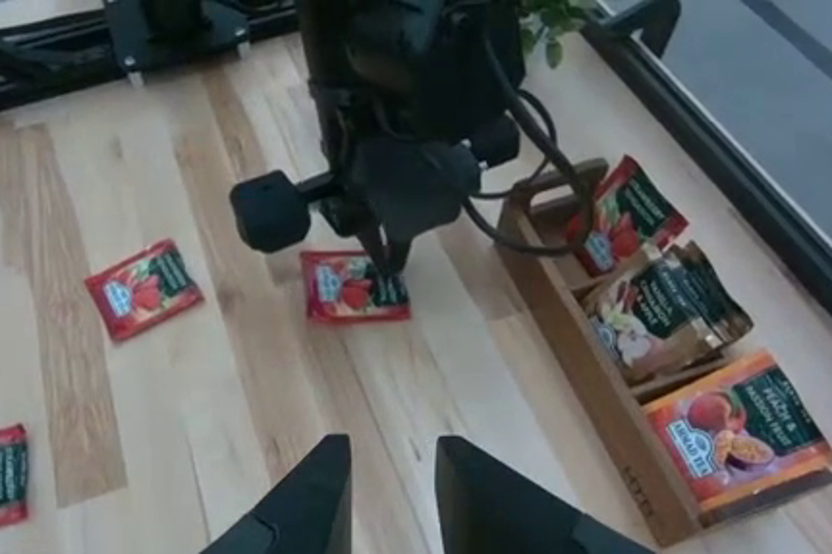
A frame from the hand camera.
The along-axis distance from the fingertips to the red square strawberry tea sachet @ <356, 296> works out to 35 centimetres.
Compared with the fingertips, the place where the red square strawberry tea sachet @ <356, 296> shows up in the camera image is higher.
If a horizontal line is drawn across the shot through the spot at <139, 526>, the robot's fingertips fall above it.
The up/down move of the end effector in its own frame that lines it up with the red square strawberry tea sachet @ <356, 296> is 7 centimetres down.
